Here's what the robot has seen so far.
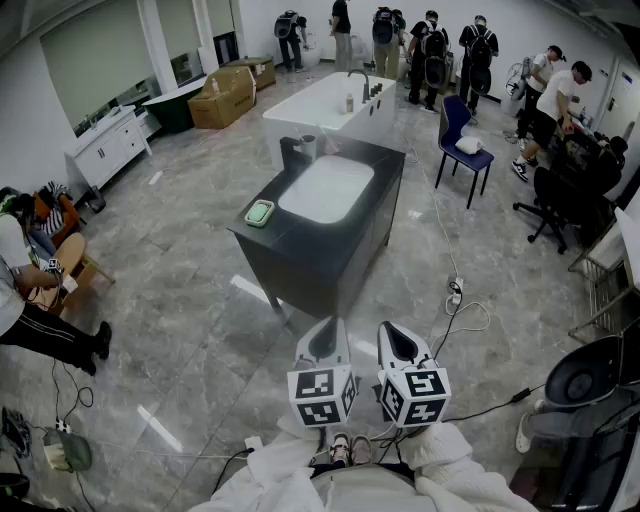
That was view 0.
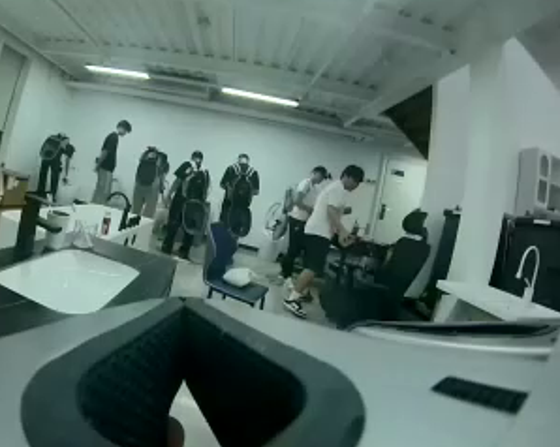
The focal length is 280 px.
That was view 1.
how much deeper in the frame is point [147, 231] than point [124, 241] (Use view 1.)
Approximately 0.62 m.
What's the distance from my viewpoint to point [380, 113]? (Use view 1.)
Estimated at 4.21 m.
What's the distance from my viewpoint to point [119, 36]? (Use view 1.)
Roughly 2.92 m.
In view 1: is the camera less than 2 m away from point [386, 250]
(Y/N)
N.
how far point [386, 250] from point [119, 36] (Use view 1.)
Around 4.36 m.
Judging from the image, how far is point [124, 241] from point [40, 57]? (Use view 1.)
Estimated: 4.25 m.
